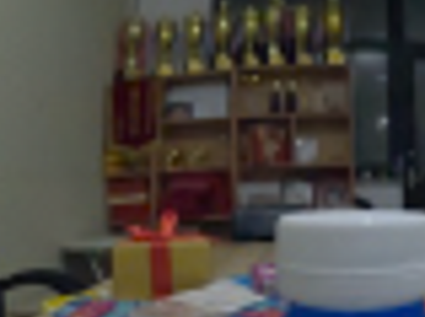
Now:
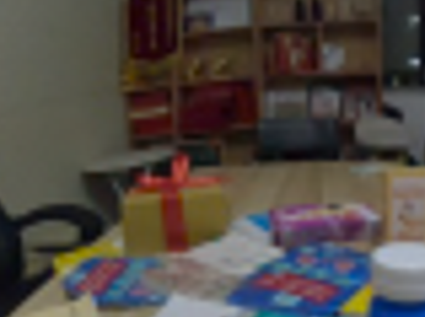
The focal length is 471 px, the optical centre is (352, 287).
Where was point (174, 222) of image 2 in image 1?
[162, 270]
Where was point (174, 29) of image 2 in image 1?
[155, 117]
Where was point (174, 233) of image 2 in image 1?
[160, 282]
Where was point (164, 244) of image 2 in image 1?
[150, 291]
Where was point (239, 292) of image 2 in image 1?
out of view
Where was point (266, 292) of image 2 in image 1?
out of view
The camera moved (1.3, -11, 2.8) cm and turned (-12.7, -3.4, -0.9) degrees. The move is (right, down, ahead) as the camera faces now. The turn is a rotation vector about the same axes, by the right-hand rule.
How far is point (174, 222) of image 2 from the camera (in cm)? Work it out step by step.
In image 1: (162, 270)
Lens distortion: too large to triangulate
Depth by eye ~ 82.3 cm
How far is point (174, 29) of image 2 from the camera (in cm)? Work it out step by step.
In image 1: (155, 117)
Lens distortion: too large to triangulate
Depth by eye ~ 283.8 cm
